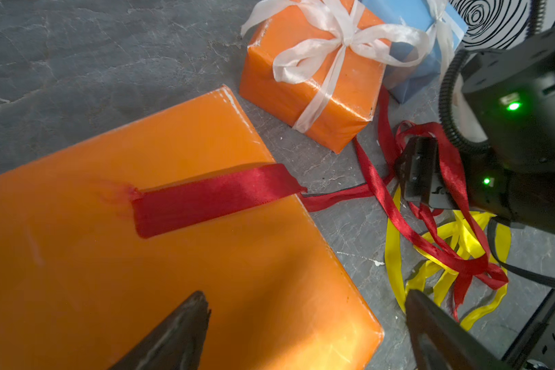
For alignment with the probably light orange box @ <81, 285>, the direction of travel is left.
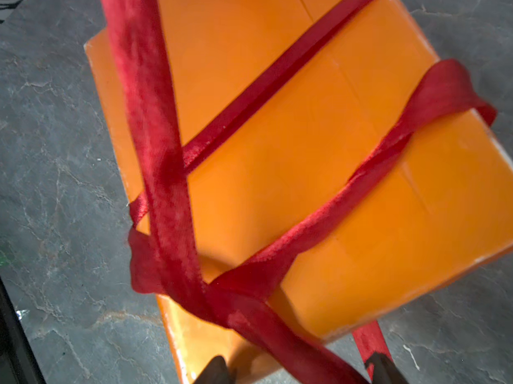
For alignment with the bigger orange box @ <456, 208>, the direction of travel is right.
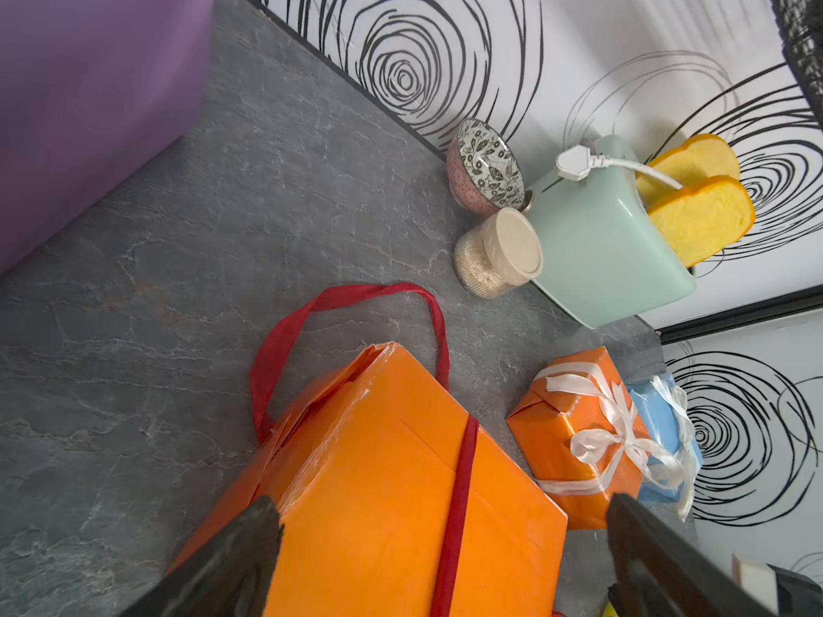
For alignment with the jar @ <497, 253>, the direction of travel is right.
